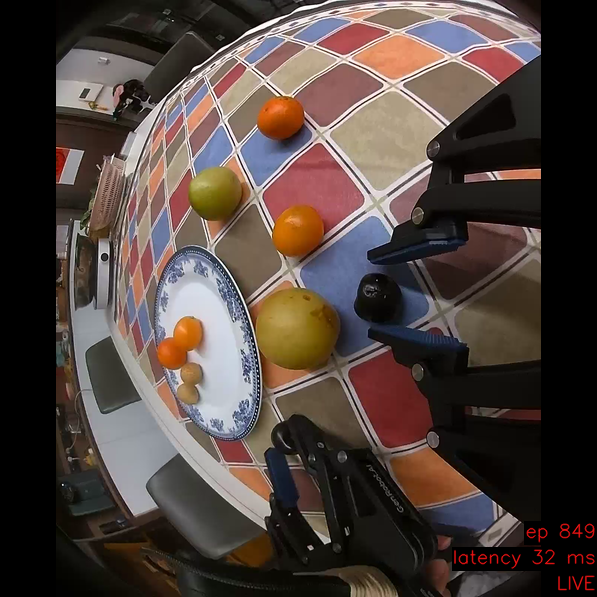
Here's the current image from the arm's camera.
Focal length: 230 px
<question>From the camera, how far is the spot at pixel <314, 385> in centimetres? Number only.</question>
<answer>15.8</answer>
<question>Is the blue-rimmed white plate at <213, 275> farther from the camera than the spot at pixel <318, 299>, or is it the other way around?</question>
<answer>blue-rimmed white plate at <213, 275></answer>
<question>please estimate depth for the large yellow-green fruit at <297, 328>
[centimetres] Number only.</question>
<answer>11.5</answer>
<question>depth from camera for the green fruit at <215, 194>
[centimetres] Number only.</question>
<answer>16.0</answer>
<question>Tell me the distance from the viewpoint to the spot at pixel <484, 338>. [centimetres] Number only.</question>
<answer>10.1</answer>
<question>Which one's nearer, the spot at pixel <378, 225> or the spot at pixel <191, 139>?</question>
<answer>spot at pixel <378, 225></answer>
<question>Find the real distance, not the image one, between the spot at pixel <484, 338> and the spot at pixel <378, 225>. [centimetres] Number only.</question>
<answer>9.2</answer>
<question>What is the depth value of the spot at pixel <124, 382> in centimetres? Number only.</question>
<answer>58.0</answer>
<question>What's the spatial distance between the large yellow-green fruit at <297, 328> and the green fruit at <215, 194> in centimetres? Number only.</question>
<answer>12.8</answer>
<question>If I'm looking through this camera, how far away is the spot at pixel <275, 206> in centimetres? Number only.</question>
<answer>17.0</answer>
